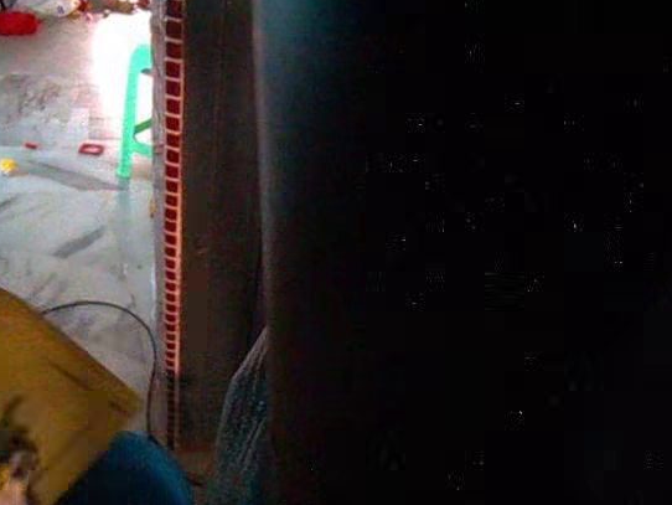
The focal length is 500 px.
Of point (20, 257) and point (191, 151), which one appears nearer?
point (191, 151)

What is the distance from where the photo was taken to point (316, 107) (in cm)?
5.6

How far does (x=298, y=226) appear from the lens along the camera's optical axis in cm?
6.3

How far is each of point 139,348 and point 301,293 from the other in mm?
1002

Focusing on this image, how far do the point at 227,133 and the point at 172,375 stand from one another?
0.379 m

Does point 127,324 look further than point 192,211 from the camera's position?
Yes

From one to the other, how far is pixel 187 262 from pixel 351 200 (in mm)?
580

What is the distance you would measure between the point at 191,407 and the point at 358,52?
78.8 centimetres

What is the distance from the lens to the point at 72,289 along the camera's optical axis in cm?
106.2

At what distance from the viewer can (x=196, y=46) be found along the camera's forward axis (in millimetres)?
467

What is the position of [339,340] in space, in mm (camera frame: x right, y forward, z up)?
(0, 66, -11)

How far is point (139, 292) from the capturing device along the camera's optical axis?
1091 mm

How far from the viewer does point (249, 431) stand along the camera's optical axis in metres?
0.075

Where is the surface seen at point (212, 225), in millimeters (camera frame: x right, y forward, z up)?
(-145, 586, 32)

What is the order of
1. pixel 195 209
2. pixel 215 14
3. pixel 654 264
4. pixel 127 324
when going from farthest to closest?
pixel 127 324
pixel 195 209
pixel 215 14
pixel 654 264

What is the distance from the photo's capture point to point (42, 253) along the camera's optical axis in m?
1.130

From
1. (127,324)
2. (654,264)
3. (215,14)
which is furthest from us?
(127,324)

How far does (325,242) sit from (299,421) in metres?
0.027

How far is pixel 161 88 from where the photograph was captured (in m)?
0.511

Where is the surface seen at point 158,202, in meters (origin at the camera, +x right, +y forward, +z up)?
(-0.214, 0.599, 0.060)

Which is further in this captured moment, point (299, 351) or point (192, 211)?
point (192, 211)

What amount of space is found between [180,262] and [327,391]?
572 millimetres

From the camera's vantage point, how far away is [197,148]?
1.725 feet
